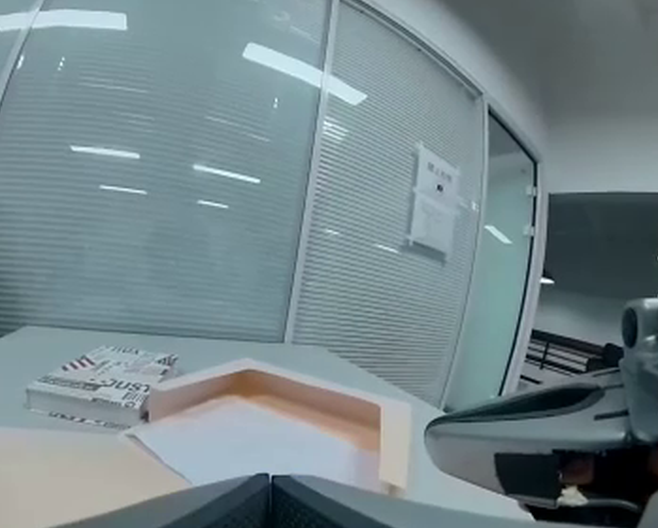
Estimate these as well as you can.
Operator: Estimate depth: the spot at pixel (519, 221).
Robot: 212.9 centimetres from the camera.
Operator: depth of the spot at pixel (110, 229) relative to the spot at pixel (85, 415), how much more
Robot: 47.2 centimetres farther.
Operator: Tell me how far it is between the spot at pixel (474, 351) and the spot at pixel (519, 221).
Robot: roughly 107.0 centimetres
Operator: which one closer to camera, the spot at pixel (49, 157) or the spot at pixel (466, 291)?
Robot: The spot at pixel (49, 157) is closer.
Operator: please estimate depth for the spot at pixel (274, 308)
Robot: 99.3 centimetres from the camera.
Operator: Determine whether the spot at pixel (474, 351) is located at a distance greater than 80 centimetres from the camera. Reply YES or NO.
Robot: YES.
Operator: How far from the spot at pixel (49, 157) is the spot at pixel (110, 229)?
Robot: 30.8 centimetres or so.
